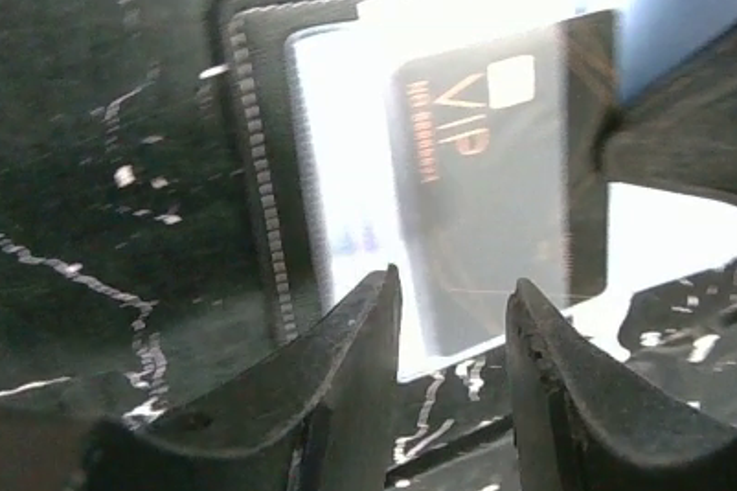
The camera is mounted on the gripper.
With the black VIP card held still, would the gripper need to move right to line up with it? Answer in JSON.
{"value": true}
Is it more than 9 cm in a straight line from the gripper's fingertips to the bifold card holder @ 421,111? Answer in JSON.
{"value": false}
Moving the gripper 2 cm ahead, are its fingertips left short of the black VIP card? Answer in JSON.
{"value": true}
